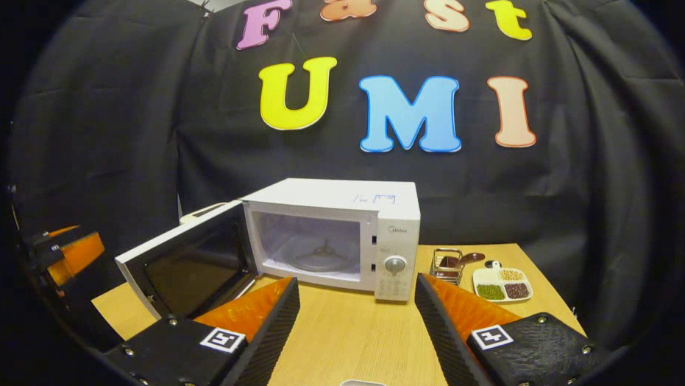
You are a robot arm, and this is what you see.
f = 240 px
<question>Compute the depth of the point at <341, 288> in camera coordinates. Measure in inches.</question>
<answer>21.3 inches</answer>
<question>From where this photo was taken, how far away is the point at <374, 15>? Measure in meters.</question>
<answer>0.665 meters</answer>
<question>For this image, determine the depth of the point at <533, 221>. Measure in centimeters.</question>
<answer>66.2 centimeters</answer>
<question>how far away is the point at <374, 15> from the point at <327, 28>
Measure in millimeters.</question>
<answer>202 millimeters</answer>
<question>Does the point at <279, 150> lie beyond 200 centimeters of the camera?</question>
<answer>no</answer>
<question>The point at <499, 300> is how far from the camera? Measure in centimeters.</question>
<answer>39.8 centimeters</answer>
